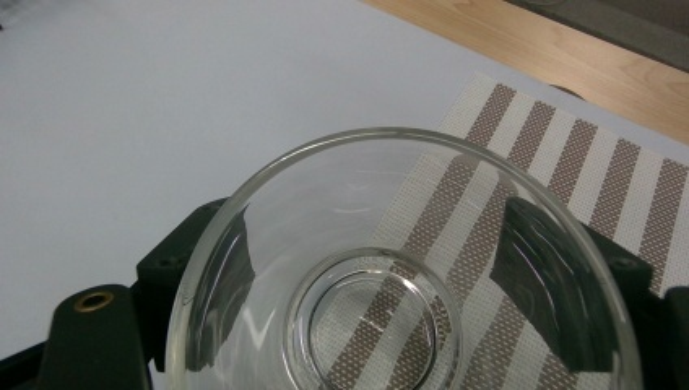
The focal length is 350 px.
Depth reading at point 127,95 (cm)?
19.0

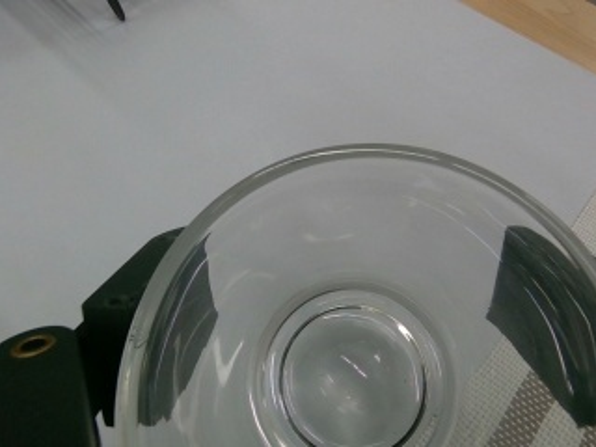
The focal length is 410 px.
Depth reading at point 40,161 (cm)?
19.3

